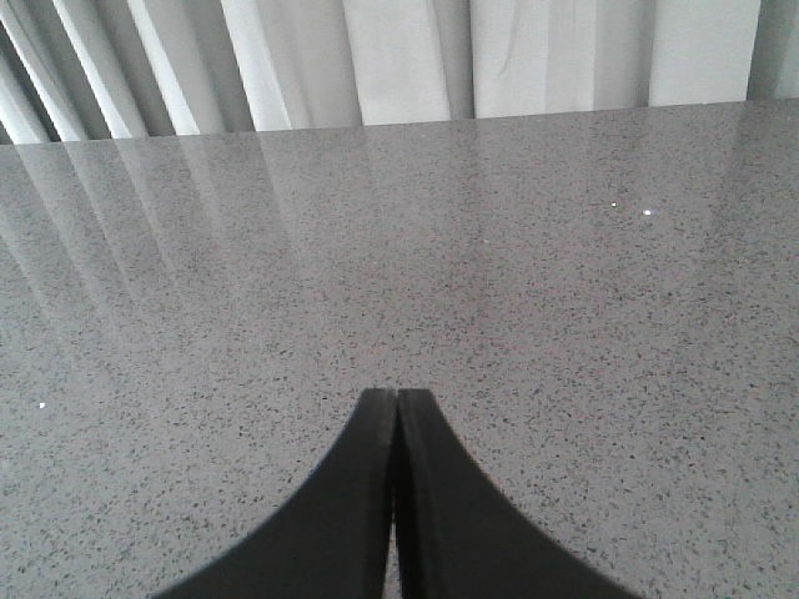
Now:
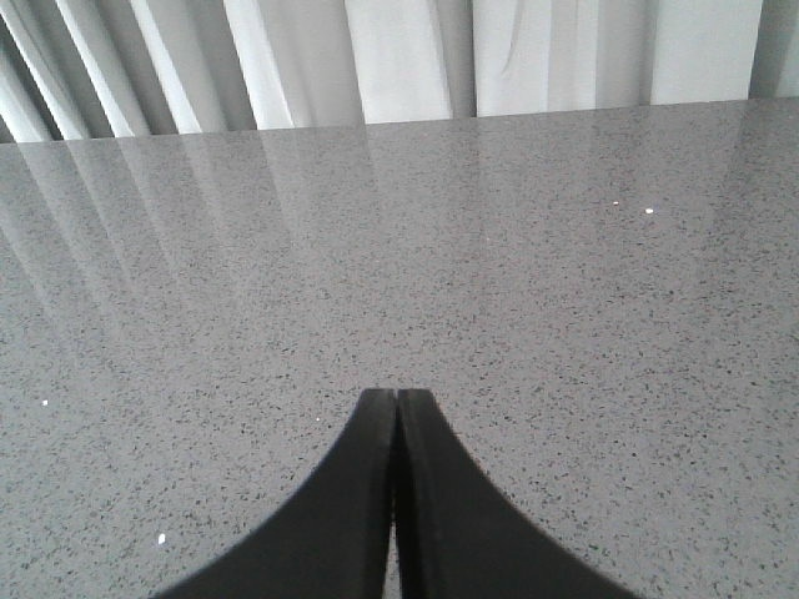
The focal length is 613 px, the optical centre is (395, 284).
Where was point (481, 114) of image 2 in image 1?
[479, 115]
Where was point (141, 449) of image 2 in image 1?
[139, 452]
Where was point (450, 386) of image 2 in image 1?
[448, 388]
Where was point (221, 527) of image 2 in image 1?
[219, 530]
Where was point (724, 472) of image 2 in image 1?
[723, 474]
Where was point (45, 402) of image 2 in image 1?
[42, 404]
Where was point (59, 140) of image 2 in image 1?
[56, 141]
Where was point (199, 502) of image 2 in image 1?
[196, 505]
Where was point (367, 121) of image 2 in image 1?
[366, 123]
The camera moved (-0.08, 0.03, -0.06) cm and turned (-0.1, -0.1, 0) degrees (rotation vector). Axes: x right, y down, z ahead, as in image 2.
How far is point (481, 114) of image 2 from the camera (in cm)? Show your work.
Same point in image 1: (479, 115)
Lens distortion: small
Without the rotation = (479, 115) rotated by (0.1, 0.1, 0) degrees = (480, 114)
Shift in x = 480 − 481 = -1 px, too small to triangulate
Depth by eye ≈ 70.4 cm
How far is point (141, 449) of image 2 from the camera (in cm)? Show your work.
Same point in image 1: (139, 452)
Lens distortion: small
Without the rotation = (139, 452) rotated by (0.1, 0.1, 0) degrees = (140, 451)
Shift in y = 451 − 449 = 2 px, too small to triangulate
Depth by eye ≈ 37.5 cm
